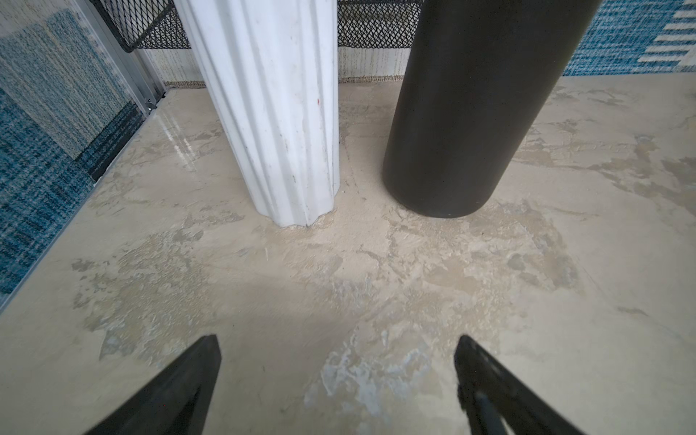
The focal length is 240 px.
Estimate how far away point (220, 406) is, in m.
0.141
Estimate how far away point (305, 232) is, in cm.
21.0
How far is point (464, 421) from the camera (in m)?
0.134
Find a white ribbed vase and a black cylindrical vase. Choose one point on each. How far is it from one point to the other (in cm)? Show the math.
White ribbed vase: at (264, 46), depth ≈ 11.1 cm
Black cylindrical vase: at (491, 50), depth ≈ 12.5 cm
Difference across the image ≈ 11.2 cm
Depth difference = 12.5 − 11.1 = 1.4 cm
Total distance = √(difference across the image² + depth difference²) = √(11.2² + 1.4²) = 11.3 cm
